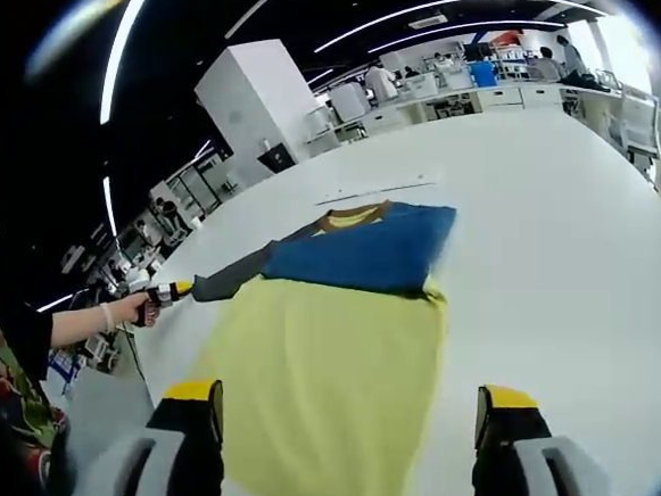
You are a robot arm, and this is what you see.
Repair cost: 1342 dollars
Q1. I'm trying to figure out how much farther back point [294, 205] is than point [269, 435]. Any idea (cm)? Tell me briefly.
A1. Roughly 49.4 centimetres farther from the camera.

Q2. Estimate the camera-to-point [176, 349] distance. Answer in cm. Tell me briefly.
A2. Point [176, 349] sits about 37.7 centimetres away.

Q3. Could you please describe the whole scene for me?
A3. A colour-blocked shirt lies on a big white table in a large, open room with a dark ceiling and bright strip lights. On the left, a person's hand holds a yellow-tipped tool by a sleeve, and gripper jaws show at the bottom. Other people and workstations can be seen in the background.

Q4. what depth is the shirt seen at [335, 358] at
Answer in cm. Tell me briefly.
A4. It's about 20.9 centimetres away.

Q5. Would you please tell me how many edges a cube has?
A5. 12 edges

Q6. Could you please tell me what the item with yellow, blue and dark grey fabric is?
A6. It is a long-sleeved shirt.

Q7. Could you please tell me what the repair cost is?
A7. 1342 dollars

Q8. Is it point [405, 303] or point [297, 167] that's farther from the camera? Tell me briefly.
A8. Point [297, 167] is farther.

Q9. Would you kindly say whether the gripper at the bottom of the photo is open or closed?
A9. It is open.

